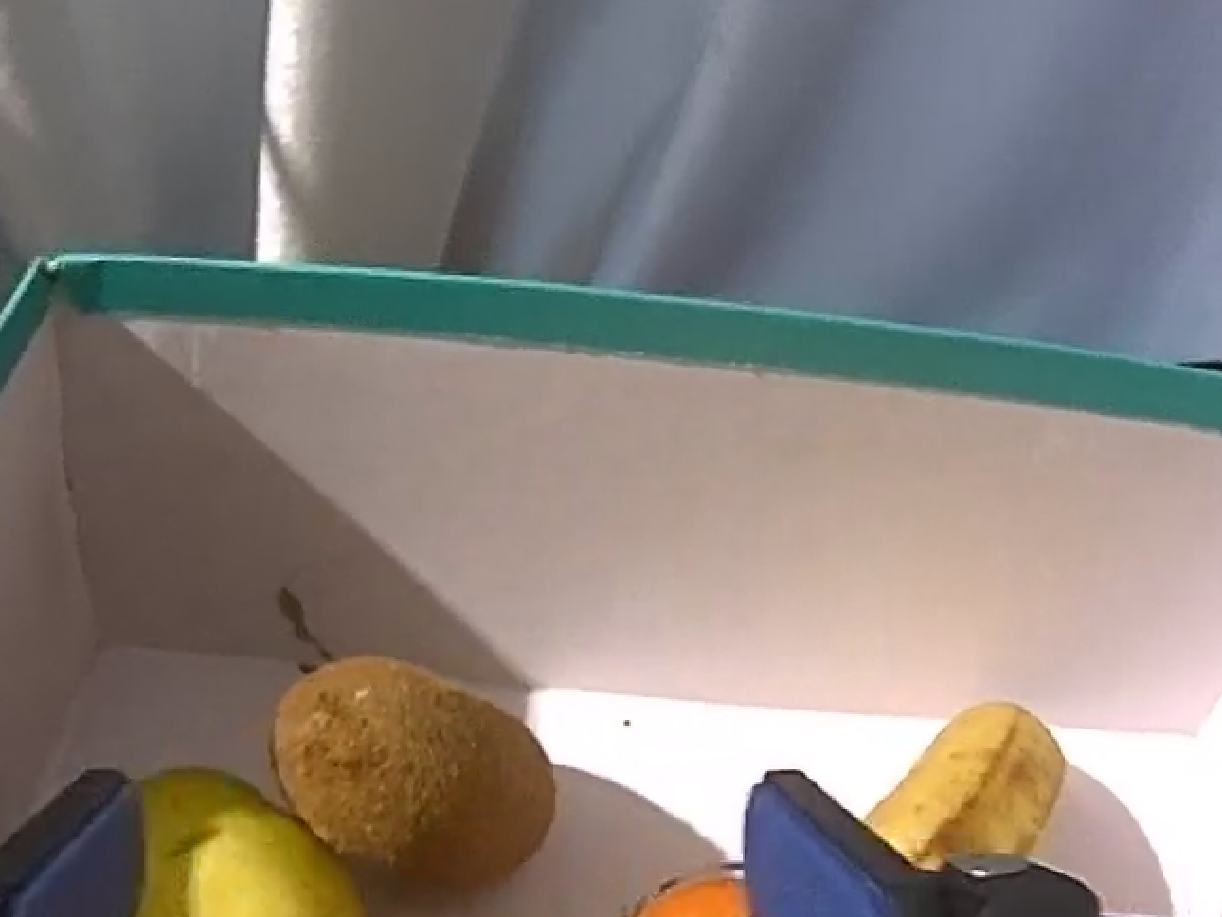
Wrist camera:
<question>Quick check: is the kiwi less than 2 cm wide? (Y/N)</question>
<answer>N.</answer>
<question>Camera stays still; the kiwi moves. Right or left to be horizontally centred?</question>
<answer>Right.</answer>
